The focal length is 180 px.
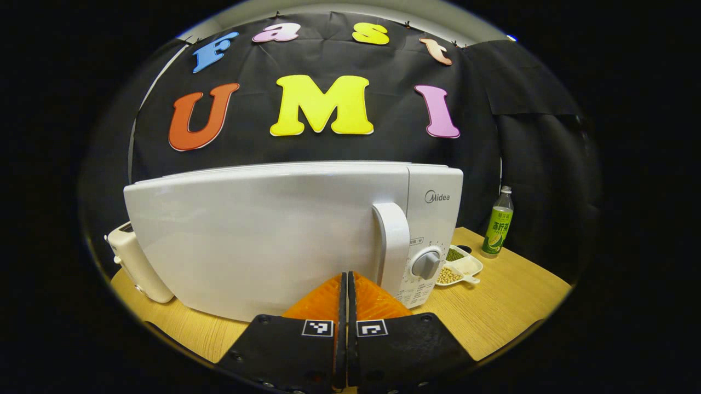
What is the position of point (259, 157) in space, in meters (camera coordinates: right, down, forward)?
(-0.275, -0.147, 0.486)

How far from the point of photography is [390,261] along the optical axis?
125 mm

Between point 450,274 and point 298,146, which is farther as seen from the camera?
point 298,146

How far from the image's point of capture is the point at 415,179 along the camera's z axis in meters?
0.139

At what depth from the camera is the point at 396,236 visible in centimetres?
12.3

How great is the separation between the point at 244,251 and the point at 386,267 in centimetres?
12.0

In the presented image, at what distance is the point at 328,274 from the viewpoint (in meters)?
0.144

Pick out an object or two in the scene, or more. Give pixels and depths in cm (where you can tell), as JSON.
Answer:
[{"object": "white box-shaped microwave oven", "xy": [285, 235], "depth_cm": 12.8}, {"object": "wooden table", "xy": [509, 295]}]

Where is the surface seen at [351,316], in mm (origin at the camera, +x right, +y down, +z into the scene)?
(2, 72, 75)

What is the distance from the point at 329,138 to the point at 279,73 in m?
0.362

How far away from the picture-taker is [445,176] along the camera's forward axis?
14.5cm

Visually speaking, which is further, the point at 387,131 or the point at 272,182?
the point at 387,131

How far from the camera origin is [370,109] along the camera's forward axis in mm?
523

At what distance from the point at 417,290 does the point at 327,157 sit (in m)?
0.469

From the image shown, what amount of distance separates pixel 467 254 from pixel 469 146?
1.756ft

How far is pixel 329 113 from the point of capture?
19.85 inches

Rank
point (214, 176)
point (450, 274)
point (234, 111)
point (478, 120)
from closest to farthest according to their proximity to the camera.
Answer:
1. point (214, 176)
2. point (450, 274)
3. point (234, 111)
4. point (478, 120)

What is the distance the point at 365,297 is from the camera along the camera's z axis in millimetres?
98
